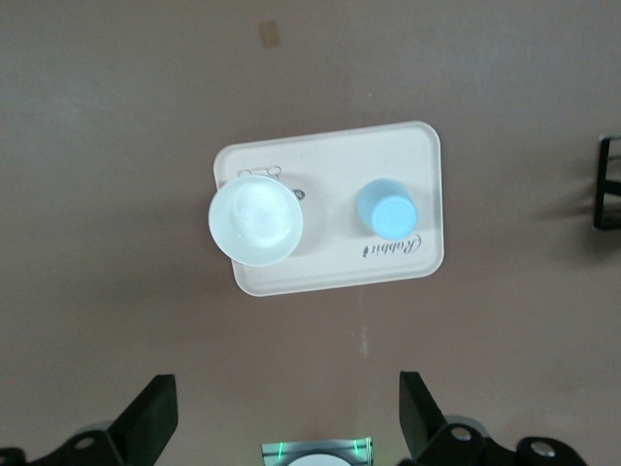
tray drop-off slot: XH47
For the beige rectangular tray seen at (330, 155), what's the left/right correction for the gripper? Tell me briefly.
Should be 0.032 m to the right.
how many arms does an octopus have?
An octopus has eight arms.
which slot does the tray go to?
The tray goes to slot XH47.
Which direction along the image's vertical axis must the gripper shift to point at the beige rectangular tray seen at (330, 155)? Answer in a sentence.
Shift up, then it points at the beige rectangular tray seen at (330, 155).
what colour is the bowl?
The bowl is white.
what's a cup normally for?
A cup is normally used for holding and drinking liquids.
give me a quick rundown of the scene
A light rectangular tray sits on a brownish surface with a white bowl on its left and a blue cup on its right. Black gripper parts show at the bottom corners, with a partly visible greenish object between them. There's also a black object cut off at the right edge.
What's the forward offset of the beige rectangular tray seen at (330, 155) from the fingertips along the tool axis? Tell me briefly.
About 0.361 m.
